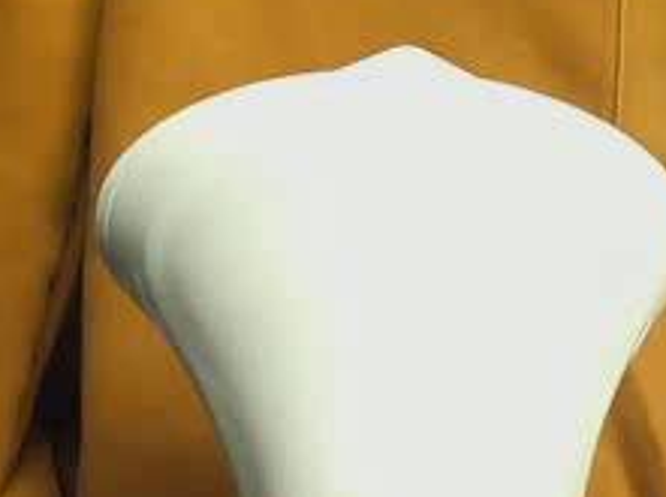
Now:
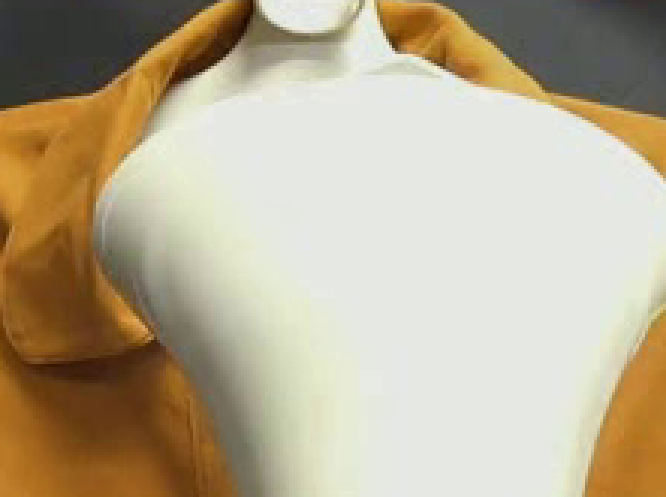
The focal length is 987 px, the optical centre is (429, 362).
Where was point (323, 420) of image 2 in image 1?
moved
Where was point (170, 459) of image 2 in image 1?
out of view
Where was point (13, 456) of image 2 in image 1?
out of view
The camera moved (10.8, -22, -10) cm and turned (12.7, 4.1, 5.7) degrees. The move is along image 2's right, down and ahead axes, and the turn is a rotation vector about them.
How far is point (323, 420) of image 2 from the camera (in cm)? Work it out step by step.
Same point in image 1: it moved, so can't triangulate
Depth ~ 11.9 cm
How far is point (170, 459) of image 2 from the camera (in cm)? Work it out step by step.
Same point in image 1: out of view, so can't triangulate
Depth ~ 37.0 cm
